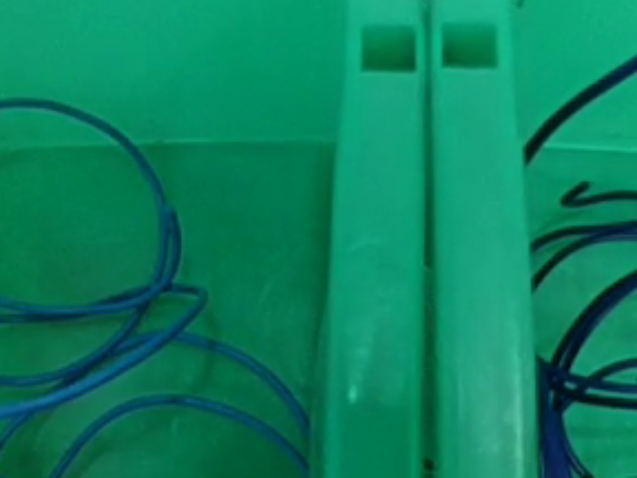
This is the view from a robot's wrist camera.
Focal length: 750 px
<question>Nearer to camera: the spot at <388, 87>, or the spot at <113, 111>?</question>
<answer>The spot at <388, 87> is closer to the camera.</answer>
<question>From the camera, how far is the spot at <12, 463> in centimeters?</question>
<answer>Around 15.2 centimeters.</answer>
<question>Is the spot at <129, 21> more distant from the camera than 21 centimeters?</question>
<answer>no</answer>
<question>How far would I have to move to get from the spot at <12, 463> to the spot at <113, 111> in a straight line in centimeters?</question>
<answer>About 7.8 centimeters, straight-line.</answer>
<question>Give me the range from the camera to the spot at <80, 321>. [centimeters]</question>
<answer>I'd say 15.9 centimeters.</answer>
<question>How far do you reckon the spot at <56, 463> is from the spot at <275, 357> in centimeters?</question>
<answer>I'd say 5.4 centimeters.</answer>
